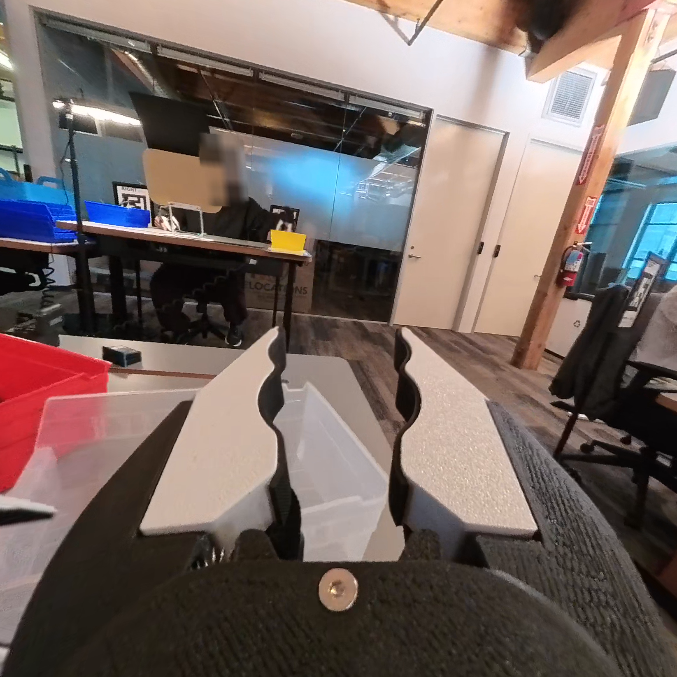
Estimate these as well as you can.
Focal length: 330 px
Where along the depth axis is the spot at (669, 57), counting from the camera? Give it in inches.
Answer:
Close to 139.3 in.
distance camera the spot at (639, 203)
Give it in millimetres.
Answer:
I'd estimate 4333 mm.
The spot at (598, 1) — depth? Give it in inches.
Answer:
Maybe 117.4 in.
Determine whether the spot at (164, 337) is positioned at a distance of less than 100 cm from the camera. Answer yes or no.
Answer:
No.
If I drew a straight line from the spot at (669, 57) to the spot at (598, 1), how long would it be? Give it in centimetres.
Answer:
Straight line: 129.6 cm.
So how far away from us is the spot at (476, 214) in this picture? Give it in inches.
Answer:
Depth: 165.5 in.
